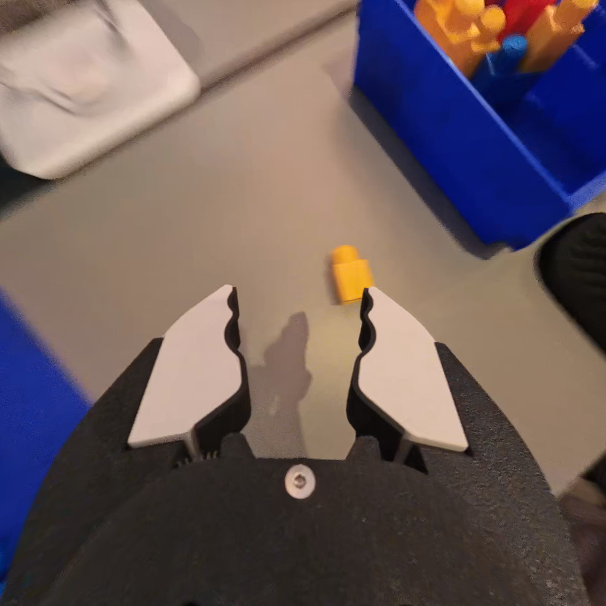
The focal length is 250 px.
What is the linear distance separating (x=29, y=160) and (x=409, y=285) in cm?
44.8

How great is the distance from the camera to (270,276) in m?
0.283

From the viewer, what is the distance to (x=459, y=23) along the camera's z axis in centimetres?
23.3

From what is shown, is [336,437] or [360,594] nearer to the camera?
[360,594]

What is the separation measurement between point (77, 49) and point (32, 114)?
9.5 centimetres

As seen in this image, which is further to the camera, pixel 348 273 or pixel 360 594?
pixel 348 273

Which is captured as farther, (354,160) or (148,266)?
(354,160)

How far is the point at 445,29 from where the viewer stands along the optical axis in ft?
0.793

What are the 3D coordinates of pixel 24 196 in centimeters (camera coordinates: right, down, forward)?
(-31.0, -11.9, 28.3)

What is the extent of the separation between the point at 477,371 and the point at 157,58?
1.713 ft

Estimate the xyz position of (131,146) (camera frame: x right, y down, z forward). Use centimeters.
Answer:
(-20.0, -18.2, 29.6)

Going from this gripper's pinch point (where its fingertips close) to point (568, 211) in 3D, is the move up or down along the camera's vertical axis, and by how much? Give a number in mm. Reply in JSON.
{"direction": "up", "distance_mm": 63}

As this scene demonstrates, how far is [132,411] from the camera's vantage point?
0.215 ft

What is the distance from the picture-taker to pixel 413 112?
268 millimetres

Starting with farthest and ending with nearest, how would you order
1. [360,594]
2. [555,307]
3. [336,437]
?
[555,307]
[336,437]
[360,594]

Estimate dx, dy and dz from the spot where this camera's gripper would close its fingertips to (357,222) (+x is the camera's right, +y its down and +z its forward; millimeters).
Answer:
(64, -86, 152)

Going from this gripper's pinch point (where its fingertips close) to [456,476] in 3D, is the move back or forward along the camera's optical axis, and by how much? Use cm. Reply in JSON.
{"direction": "back", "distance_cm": 9.0}

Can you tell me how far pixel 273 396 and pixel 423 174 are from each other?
31.1 centimetres

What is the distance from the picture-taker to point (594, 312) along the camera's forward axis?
10.65 inches

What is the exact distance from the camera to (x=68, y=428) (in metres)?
0.251

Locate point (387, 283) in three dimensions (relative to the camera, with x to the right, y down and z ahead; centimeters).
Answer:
(9.5, -2.2, 28.7)

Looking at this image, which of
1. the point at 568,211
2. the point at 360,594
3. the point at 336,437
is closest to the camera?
the point at 360,594

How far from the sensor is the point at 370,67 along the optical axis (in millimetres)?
281

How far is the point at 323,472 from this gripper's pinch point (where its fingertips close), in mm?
102

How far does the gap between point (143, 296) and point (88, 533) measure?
0.883ft

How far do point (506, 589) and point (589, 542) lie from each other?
407 millimetres

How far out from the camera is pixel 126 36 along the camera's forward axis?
1.016ft
